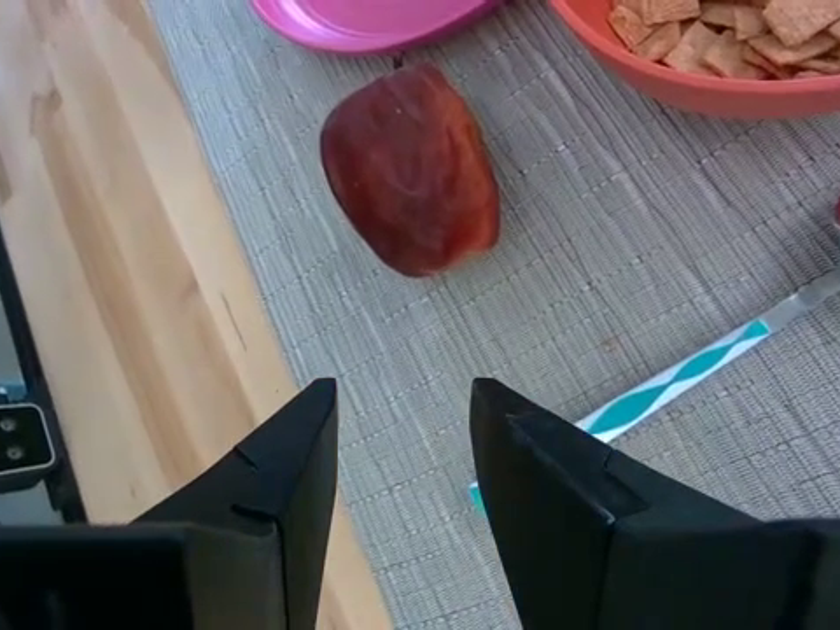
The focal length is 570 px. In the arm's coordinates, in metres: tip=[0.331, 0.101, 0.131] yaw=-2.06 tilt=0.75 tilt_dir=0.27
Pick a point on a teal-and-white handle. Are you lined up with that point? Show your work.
Teal-and-white handle: pixel (623, 412)
Where the gripper would land if lowered straight down: (573, 406)
Gap right in the picture ≈ 0.019 m
Gap up in the picture ≈ -0.002 m
Picture right, in the arm's axes = (cos(yaw), sin(yaw)) = (cos(-2.06), sin(-2.06)) = (-0.470, -0.883)
Picture up, in the arm's axes = (-sin(yaw), cos(yaw)) = (0.883, -0.470)
Move = gap right × picture right + gap up × picture up = 0.019 × (-0.470, -0.883) + (-0.002) × (0.883, -0.470) = (-0.011, -0.016) m
Goal = tip + move = (0.331, 0.101) + (-0.011, -0.016) = (0.320, 0.085) m
Length of the move = √((-0.011)² + (-0.016)²) = 0.019 m
Lined up (within 0.02 m)? 0.019 < 0.02, so yes
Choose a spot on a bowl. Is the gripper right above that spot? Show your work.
Bowl: pixel (706, 95)
Where the gripper would land if lowered straight down: (573, 406)
Gap right in the picture ≈ 0.053 m
Gap up in the picture ≈ 0.083 m
Picture right, in the arm's axes = (cos(yaw), sin(yaw)) = (cos(-2.06), sin(-2.06)) = (-0.470, -0.883)
Picture up, in the arm's axes = (-sin(yaw), cos(yaw)) = (0.883, -0.470)
Move = gap right × picture right + gap up × picture up = 0.053 × (-0.470, -0.883) + 0.083 × (0.883, -0.470) = (0.048, -0.086) m
Goal = tip + move = (0.331, 0.101) + (0.048, -0.086) = (0.379, 0.015) m
Length of the move = √(0.048² + (-0.086)²) = 0.098 m
Lined up (within 0.02 m)? 0.098 ≥ 0.02, so no
